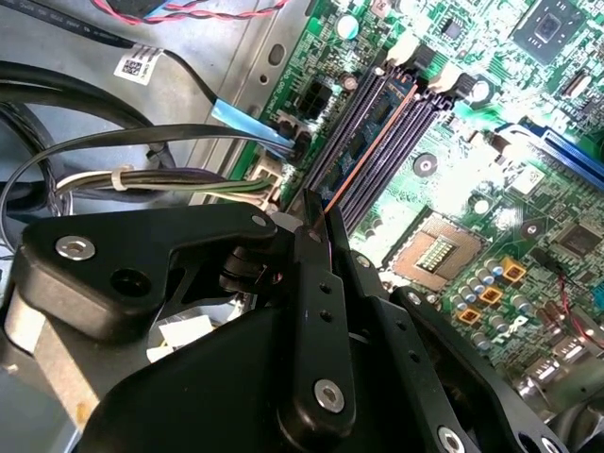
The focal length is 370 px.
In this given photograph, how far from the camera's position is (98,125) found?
0.177m

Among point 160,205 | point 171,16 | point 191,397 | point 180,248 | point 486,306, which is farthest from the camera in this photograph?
point 486,306

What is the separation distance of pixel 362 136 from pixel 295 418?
0.437ft

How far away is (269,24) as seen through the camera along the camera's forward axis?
15.8 centimetres

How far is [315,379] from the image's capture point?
6.3 cm

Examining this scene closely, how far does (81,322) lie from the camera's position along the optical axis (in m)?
0.065

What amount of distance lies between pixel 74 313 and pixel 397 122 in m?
0.143

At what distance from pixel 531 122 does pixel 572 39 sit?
0.115ft

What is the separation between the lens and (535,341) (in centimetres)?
24.4

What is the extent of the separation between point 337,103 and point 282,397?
0.435ft

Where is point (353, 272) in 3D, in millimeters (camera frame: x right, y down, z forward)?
(16, 14, 113)

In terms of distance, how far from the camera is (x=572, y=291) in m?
0.223

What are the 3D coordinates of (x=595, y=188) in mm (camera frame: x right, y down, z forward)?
(150, -19, 189)

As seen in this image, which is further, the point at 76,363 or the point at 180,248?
the point at 180,248

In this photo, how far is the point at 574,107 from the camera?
0.168m

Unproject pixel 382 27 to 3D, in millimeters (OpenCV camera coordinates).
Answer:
(33, -80, 150)

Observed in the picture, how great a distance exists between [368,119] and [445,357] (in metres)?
0.105

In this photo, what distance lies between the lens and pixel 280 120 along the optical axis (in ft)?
0.535

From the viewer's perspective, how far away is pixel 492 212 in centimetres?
19.4

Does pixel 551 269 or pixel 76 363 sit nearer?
pixel 76 363

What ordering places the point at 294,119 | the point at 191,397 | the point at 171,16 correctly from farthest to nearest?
the point at 294,119 > the point at 171,16 > the point at 191,397

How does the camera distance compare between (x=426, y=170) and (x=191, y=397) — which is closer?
(x=191, y=397)

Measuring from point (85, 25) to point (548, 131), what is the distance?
203 millimetres
